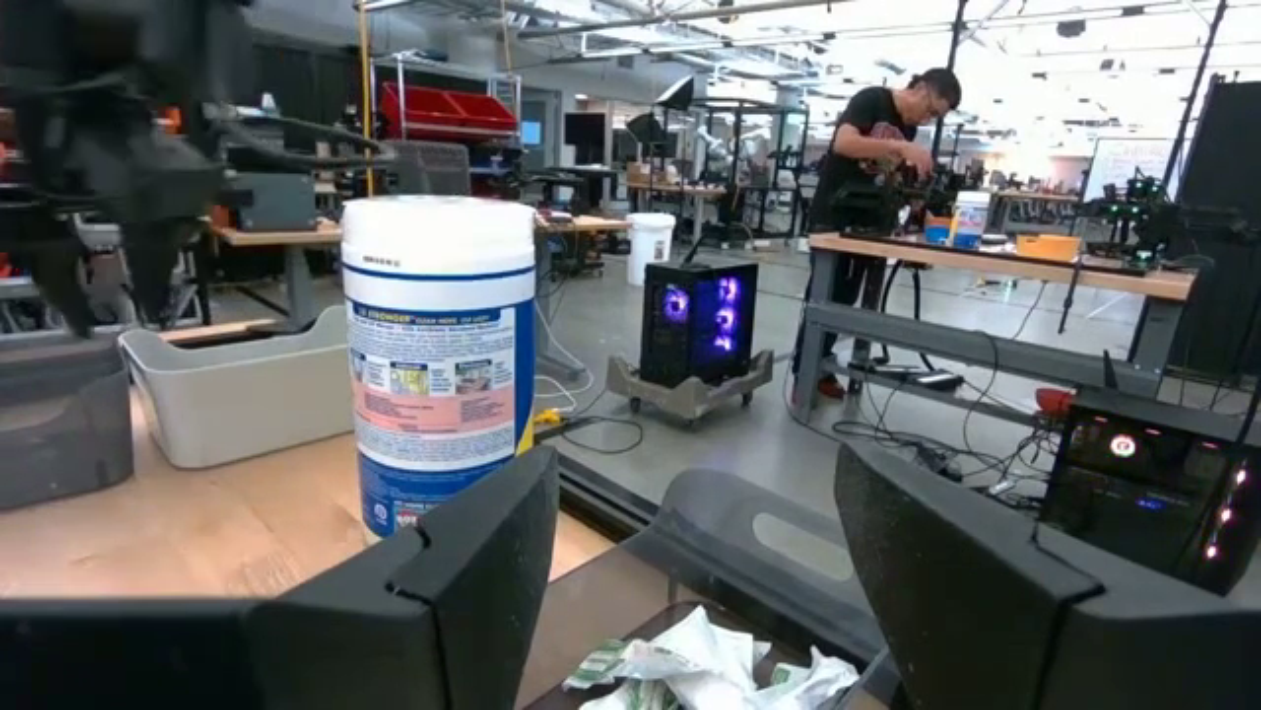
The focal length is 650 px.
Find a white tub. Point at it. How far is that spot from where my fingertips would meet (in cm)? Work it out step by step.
Where the fingertips would meet: at (693, 467), depth ≈ 10.9 cm
White tub: at (438, 355), depth ≈ 34.7 cm
Ahead = object depth − fingertip depth = 34.7 − 10.9 = 23.8 cm
Right of the fingertips ≈ -11.4 cm
Down from the fingertips ≈ -2.0 cm
Distance = √(ahead² + right² + down²) = √(23.8² + (-11.4)² + (-2.0)²) = 26.5 cm
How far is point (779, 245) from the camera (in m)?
4.98
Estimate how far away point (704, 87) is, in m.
5.02
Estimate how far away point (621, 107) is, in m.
5.10
